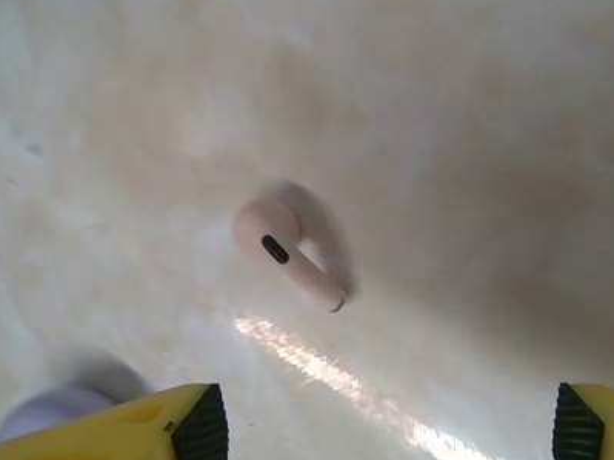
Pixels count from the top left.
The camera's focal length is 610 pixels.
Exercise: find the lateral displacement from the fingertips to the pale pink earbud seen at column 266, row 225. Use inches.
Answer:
1.1 left
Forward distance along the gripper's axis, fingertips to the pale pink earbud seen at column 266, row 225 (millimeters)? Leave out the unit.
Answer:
55
